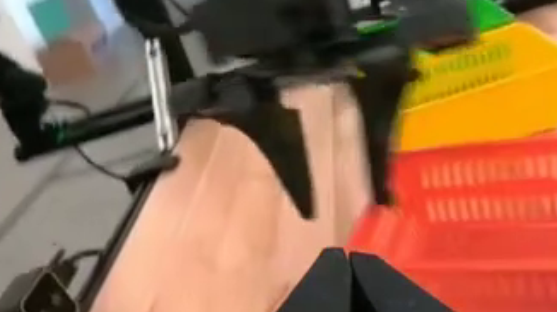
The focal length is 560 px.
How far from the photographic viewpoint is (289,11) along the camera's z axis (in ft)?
0.838

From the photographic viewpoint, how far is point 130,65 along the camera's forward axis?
4928 millimetres

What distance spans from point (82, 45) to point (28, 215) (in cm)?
264.5

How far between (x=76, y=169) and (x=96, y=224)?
0.817 meters

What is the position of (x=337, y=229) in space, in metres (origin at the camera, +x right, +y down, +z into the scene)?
(0.043, 0.054, 0.402)

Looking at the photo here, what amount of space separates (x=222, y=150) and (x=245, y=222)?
0.536 ft

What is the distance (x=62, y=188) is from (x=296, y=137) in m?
2.952

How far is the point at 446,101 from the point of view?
0.387 meters

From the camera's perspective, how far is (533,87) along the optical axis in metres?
0.388

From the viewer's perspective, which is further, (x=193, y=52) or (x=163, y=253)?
(x=193, y=52)

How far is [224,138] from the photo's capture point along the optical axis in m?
0.634

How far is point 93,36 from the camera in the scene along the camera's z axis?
5.332m

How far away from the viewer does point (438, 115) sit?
0.391 metres

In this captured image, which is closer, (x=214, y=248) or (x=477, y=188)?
(x=477, y=188)

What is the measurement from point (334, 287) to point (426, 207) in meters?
0.257

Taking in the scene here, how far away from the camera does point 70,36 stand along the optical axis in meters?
5.149

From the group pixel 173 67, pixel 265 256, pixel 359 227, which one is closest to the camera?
pixel 359 227

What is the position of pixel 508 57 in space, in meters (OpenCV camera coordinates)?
(0.203, -0.087, 0.483)

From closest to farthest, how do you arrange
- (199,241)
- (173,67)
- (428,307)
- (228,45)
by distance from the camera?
(428,307)
(228,45)
(199,241)
(173,67)

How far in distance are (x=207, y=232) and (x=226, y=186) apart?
7.3 cm

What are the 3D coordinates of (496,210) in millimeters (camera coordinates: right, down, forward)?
(126, 32, 314)

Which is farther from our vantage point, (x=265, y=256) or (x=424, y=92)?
(x=424, y=92)

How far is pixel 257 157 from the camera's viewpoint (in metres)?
0.559
